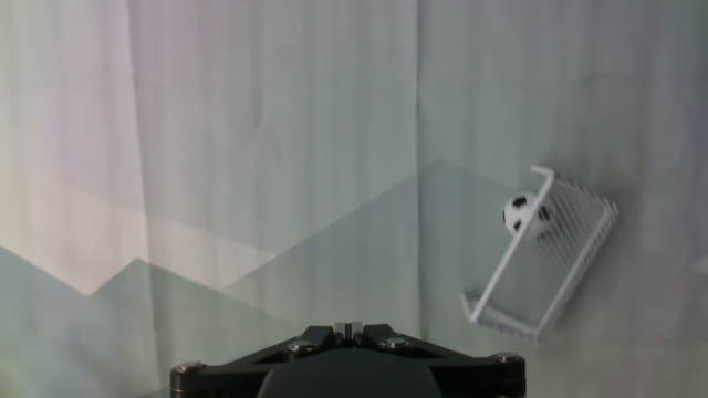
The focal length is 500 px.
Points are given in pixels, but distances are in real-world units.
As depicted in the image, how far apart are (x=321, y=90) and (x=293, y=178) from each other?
69 mm

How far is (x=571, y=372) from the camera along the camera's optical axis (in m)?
0.374

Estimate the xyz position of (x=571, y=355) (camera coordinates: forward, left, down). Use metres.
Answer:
(0.373, -0.159, 0.119)

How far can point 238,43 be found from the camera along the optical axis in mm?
372

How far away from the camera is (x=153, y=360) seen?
0.407m

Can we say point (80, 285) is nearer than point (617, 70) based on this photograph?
No

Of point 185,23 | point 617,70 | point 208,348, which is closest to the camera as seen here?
point 617,70

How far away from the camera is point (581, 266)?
1.198 feet

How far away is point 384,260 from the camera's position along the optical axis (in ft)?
1.244

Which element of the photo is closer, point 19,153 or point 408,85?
point 408,85

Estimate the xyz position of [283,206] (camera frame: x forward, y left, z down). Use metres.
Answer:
(0.383, 0.057, 0.009)

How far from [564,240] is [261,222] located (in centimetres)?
22.5

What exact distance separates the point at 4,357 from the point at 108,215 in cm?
15.7

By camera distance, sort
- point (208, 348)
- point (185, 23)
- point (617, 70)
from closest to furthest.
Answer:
point (617, 70) → point (185, 23) → point (208, 348)

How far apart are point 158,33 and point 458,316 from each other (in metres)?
0.310

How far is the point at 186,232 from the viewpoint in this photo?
0.393 m

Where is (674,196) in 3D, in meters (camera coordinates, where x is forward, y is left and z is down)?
(0.355, -0.224, 0.001)

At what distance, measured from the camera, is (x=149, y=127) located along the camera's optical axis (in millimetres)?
386

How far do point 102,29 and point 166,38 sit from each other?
0.051 m

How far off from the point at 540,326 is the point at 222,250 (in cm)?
24.7

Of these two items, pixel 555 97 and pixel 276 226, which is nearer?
pixel 555 97

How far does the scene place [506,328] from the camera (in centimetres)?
35.5

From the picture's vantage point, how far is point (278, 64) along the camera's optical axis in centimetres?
37.1
